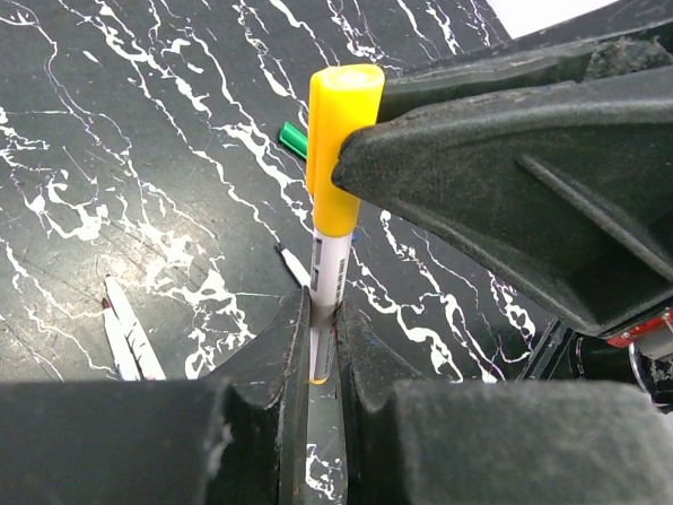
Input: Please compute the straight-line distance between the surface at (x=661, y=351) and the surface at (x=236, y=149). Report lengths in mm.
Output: Roughly 282 mm.
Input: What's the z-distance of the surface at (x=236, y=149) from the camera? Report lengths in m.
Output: Roughly 0.324 m.
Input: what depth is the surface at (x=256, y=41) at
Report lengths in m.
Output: Roughly 0.356 m.
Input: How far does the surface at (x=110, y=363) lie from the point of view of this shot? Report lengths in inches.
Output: Roughly 9.9 in.
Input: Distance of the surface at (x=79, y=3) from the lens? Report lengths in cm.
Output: Roughly 29.0 cm.
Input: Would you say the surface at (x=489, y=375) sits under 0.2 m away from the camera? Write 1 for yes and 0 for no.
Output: 0
